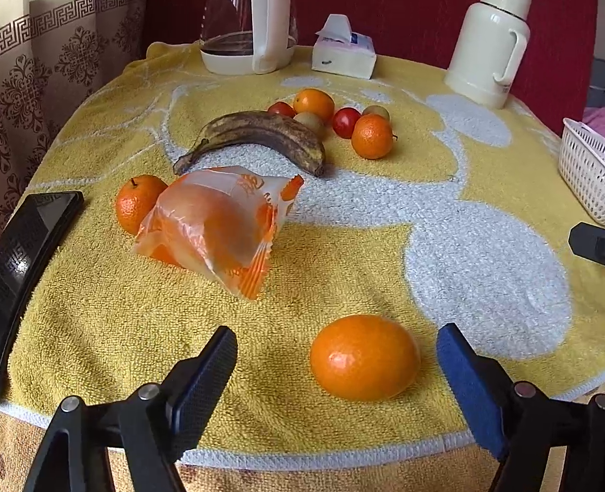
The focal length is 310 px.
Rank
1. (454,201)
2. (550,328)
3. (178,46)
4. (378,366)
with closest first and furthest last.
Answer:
(378,366), (550,328), (454,201), (178,46)

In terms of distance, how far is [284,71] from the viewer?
0.39 meters

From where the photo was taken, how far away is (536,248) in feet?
0.65

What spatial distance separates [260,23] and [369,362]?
1.277ft

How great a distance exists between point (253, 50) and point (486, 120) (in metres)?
0.34

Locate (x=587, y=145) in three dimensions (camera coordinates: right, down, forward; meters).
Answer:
(0.304, -0.112, 0.207)

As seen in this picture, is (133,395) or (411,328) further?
(411,328)

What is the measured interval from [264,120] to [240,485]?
24.9 centimetres

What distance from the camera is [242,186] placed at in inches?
5.71

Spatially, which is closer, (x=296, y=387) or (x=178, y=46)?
(x=296, y=387)

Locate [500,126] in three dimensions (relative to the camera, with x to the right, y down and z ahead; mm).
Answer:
(281, -174, 349)

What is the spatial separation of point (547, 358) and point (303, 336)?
0.15 m

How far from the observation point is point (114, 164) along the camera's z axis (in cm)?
22.8

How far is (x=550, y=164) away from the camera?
0.30 metres

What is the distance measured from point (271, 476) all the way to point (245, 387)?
41 mm

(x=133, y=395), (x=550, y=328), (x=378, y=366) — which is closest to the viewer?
(x=133, y=395)

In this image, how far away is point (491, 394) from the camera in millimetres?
64

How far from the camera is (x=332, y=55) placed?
38.1cm

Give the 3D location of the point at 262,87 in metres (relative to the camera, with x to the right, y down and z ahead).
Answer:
(-0.053, -0.190, 0.333)

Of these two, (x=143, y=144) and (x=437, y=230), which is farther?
(x=143, y=144)

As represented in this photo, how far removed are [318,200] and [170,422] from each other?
0.17m

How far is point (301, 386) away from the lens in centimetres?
12.6

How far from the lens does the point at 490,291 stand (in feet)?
0.55
